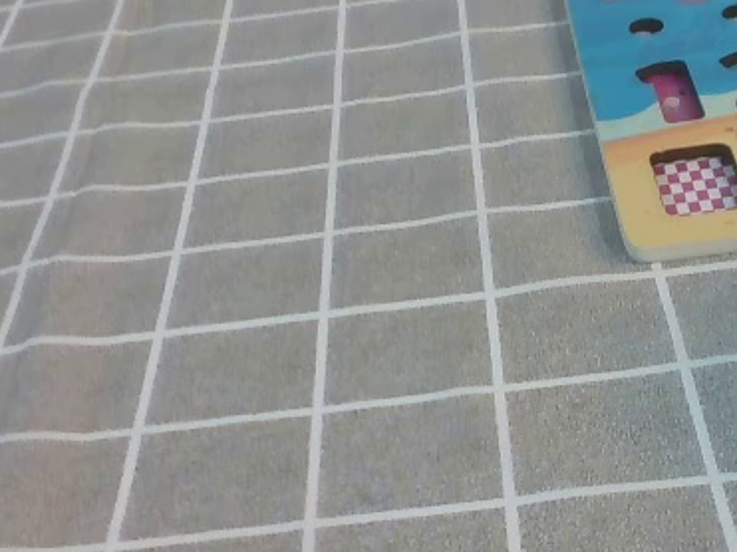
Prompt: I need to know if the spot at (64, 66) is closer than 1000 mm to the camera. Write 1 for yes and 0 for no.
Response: 1

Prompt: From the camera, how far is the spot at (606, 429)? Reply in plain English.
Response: The z-distance from the camera to the spot at (606, 429) is 30.2 cm.

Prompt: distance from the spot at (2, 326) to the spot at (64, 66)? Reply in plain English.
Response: Measured in 3D, the distance from the spot at (2, 326) to the spot at (64, 66) is 17.3 cm.

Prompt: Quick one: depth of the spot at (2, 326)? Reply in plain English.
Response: The depth of the spot at (2, 326) is 39.0 cm.

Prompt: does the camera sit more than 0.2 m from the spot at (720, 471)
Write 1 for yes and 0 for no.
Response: 1

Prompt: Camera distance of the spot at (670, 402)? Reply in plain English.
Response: Looking through the camera, the spot at (670, 402) is about 30.6 cm away.

